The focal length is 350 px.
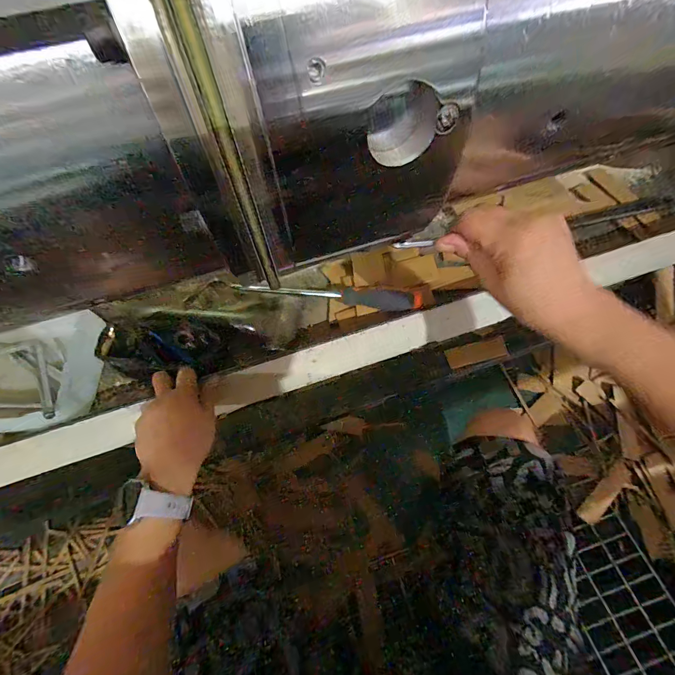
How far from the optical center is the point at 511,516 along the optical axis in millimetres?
467

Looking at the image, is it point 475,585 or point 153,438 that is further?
point 475,585

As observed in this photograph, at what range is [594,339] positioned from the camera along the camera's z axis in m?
0.259

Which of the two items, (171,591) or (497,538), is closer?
(171,591)

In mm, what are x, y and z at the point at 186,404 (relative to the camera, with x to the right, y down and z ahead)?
(-166, 74, 382)

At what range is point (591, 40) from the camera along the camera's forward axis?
305 mm

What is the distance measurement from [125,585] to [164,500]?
0.065 metres

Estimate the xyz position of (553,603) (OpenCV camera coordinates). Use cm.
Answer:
(25.9, 32.0, 41.9)

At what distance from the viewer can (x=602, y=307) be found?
0.259 meters

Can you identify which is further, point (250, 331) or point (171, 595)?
point (250, 331)

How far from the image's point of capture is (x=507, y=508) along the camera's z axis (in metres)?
0.472

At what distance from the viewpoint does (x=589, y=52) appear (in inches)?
12.20

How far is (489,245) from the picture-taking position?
250 mm

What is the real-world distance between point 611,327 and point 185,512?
15.54 inches

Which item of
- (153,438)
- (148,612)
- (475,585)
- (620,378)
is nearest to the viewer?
(620,378)

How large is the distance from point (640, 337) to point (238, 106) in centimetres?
30.5

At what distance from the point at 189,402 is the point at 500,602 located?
437 millimetres

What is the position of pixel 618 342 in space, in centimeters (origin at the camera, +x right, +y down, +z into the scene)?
(20.7, 0.3, 25.6)

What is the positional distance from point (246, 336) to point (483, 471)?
1.275ft

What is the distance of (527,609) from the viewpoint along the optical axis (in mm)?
411

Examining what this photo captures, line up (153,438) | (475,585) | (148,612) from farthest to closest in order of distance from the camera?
(475,585) > (153,438) > (148,612)

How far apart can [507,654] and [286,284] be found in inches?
21.01

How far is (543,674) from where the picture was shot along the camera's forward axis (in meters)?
0.374
